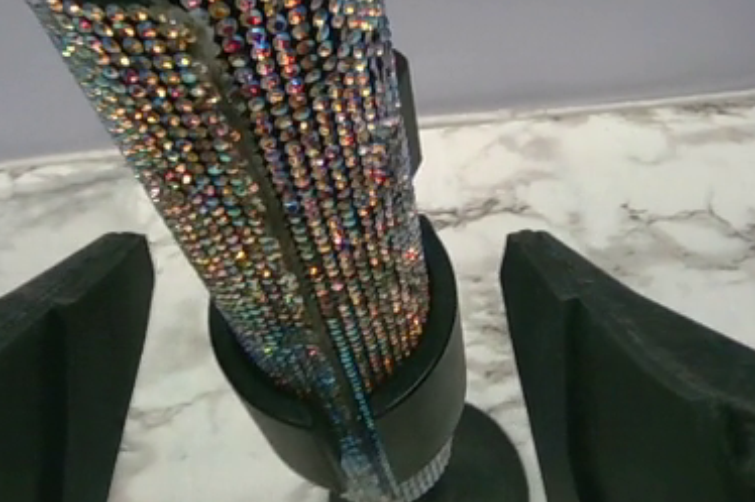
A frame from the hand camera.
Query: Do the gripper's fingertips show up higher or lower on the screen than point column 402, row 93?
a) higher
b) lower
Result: b) lower
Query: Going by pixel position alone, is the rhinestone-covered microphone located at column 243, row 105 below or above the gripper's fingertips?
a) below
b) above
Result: b) above
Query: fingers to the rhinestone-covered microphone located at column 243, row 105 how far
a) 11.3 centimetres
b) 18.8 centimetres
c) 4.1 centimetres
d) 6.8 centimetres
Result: d) 6.8 centimetres
